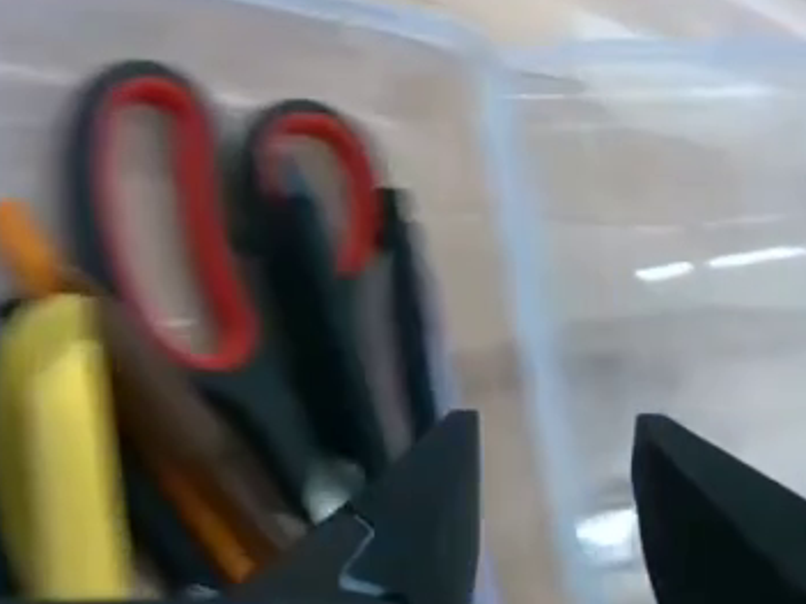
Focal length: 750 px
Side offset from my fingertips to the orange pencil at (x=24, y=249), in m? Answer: Left 0.10 m.
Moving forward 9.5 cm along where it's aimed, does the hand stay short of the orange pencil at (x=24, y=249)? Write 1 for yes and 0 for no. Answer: 0
